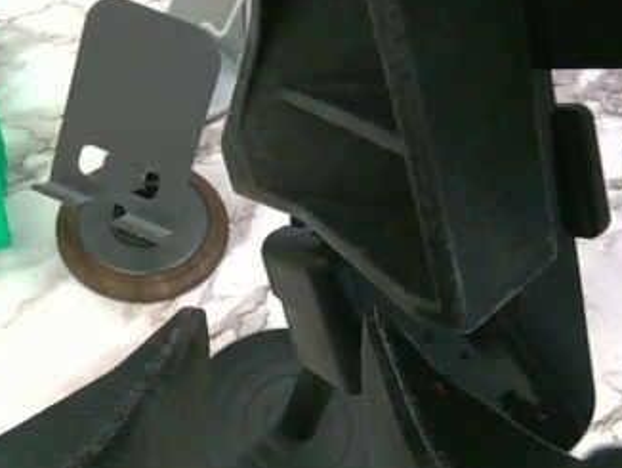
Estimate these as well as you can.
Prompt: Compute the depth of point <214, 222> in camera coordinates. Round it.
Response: 17 inches.

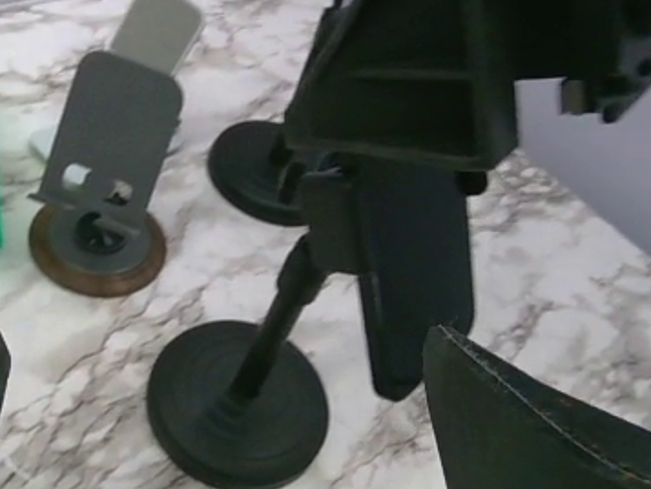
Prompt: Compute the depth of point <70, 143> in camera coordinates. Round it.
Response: 16 inches.

